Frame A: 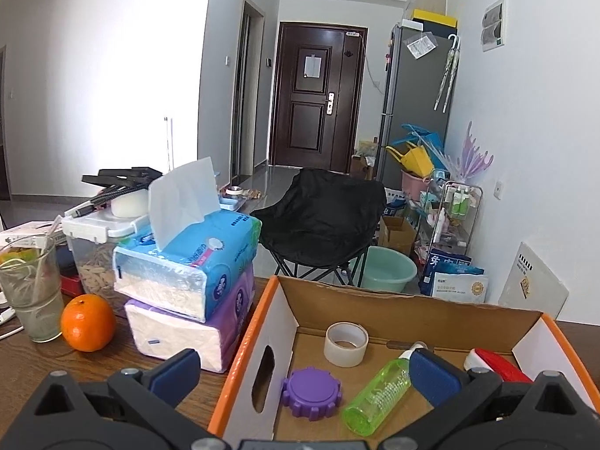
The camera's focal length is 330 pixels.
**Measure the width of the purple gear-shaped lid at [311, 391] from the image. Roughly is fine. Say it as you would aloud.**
five centimetres

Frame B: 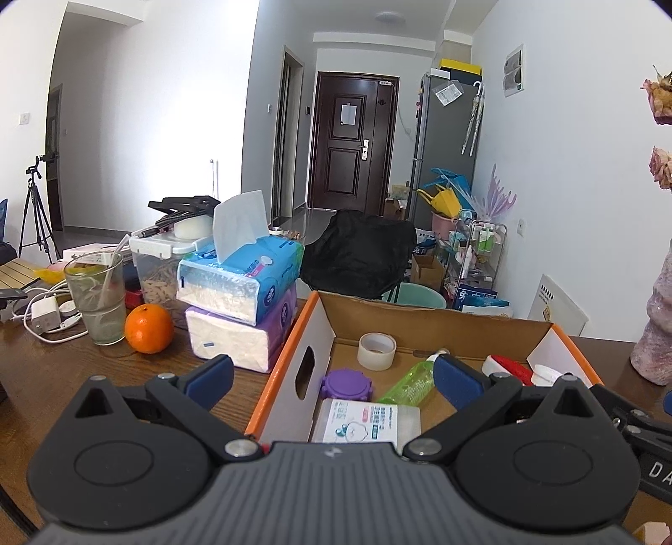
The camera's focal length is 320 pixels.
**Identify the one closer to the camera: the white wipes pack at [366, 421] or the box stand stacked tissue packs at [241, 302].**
the white wipes pack

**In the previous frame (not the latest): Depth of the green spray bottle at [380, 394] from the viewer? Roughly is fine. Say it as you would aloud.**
twenty-six centimetres

